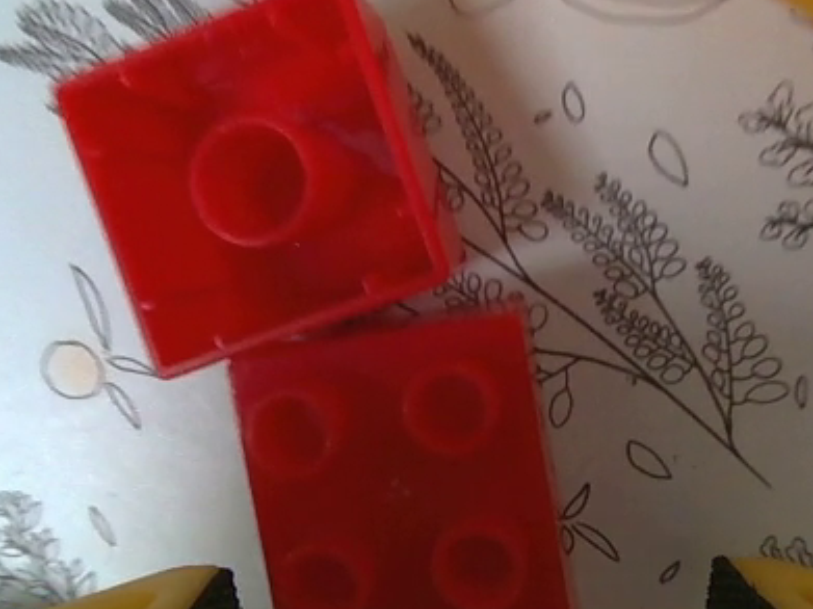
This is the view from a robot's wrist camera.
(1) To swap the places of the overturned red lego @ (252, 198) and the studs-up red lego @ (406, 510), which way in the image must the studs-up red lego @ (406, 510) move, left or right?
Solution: left
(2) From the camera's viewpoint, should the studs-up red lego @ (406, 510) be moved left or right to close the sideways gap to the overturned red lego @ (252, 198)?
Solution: left
